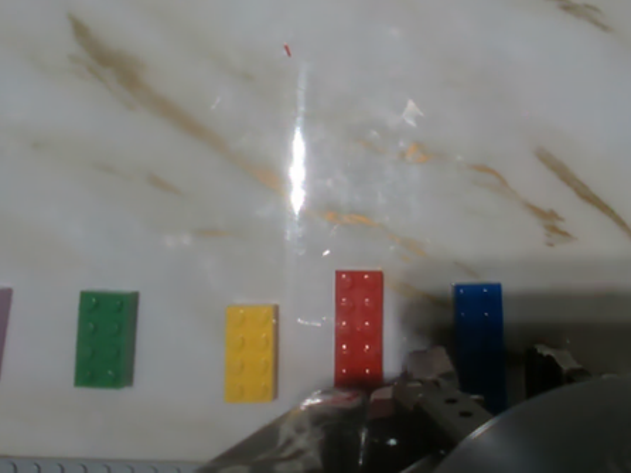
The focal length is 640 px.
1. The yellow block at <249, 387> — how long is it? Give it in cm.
3.2 centimetres
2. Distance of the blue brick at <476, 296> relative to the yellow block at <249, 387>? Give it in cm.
8.2 centimetres
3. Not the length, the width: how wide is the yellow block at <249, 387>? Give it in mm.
17 millimetres
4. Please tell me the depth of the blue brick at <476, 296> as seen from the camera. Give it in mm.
219 millimetres
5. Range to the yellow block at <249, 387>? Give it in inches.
8.5 inches
